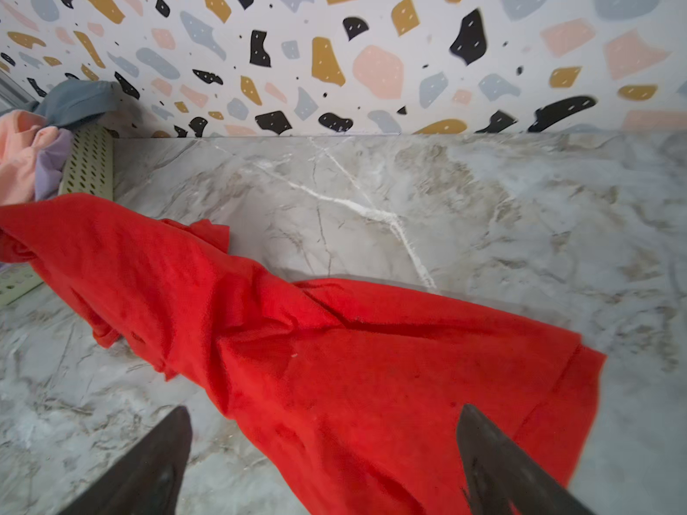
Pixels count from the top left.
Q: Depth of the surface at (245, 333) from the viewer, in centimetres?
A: The depth is 24.7 cm.
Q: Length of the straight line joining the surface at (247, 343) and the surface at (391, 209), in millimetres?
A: Somewhere around 185 mm.
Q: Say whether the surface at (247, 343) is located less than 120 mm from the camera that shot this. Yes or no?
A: No
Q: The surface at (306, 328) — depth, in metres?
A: Close to 0.251 m.
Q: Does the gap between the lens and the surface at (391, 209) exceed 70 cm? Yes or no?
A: No
